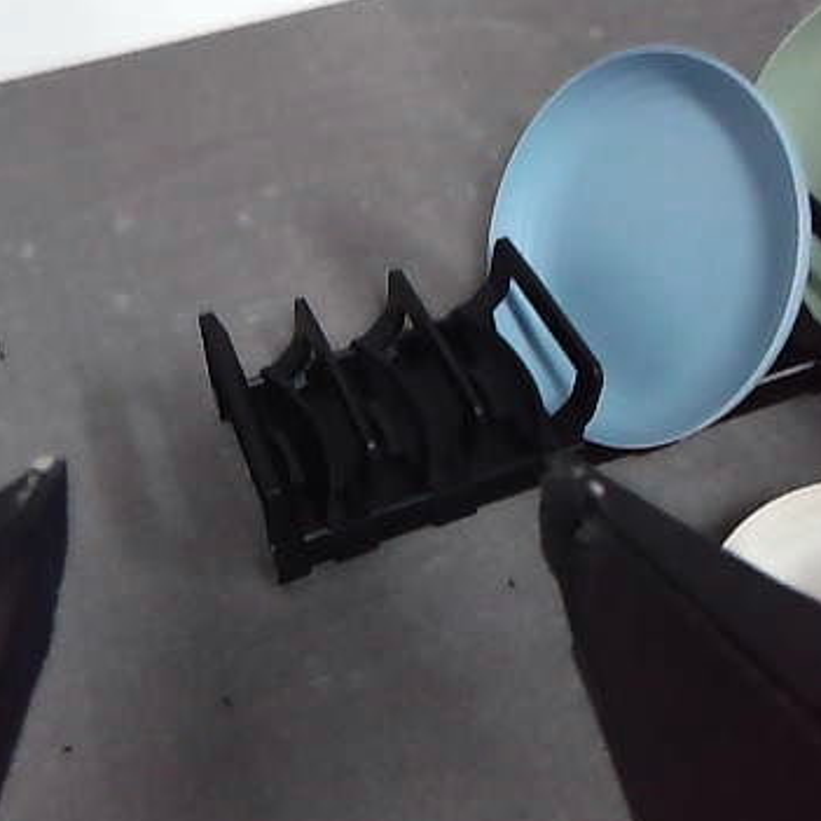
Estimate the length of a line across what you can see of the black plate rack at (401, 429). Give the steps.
Actual span ≈ 17.4 cm
Edges: (243, 449), (575, 330)
Apparent span = √((575 − 243)² + (449 − 330)²) = 353 px
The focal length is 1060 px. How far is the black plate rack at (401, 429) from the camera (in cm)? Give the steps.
Depth = focal length × actual span ÷ apparent span = 1060 × 17.4 ÷ 353 = 52.2 cm
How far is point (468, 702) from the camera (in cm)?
47.9
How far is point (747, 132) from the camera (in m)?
0.49
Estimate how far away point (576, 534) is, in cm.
11.8
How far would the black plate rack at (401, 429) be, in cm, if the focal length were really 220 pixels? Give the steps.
Depth = focal length × actual span ÷ apparent span = 220 × 17.4 ÷ 353 = 10.8 cm
